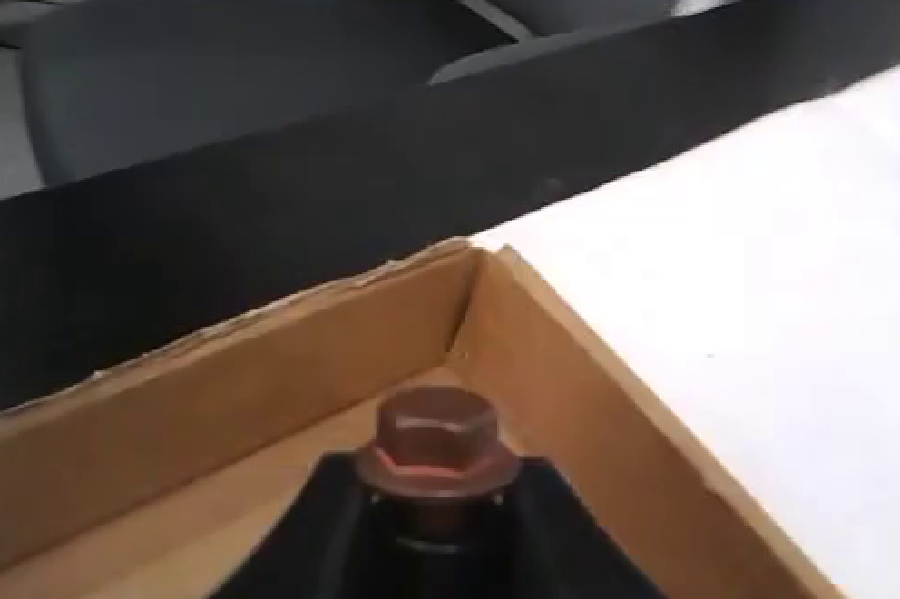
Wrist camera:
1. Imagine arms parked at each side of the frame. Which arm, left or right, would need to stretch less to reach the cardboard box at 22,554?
left
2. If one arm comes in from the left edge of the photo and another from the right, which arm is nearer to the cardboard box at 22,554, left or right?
left
